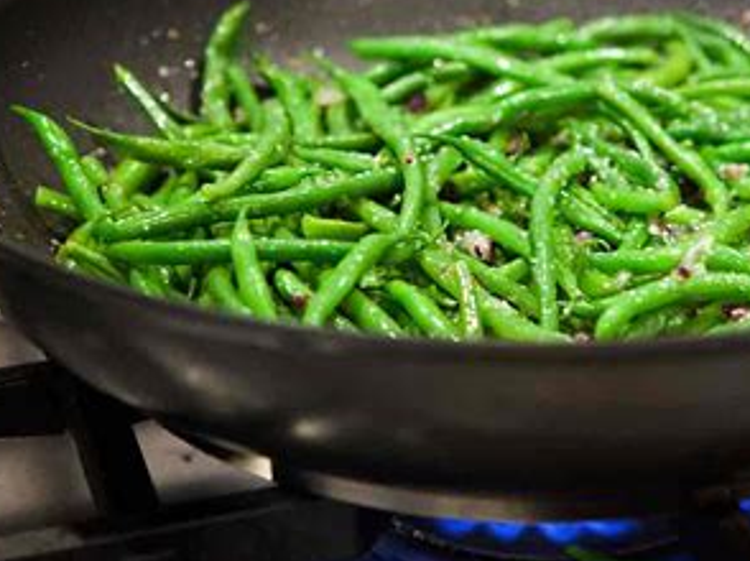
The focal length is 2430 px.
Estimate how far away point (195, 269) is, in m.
0.58
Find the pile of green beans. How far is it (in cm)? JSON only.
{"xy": [544, 187], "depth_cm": 59.7}
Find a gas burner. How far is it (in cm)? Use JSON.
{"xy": [539, 536], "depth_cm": 51.2}
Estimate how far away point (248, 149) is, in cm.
61.6
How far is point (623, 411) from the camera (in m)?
0.45
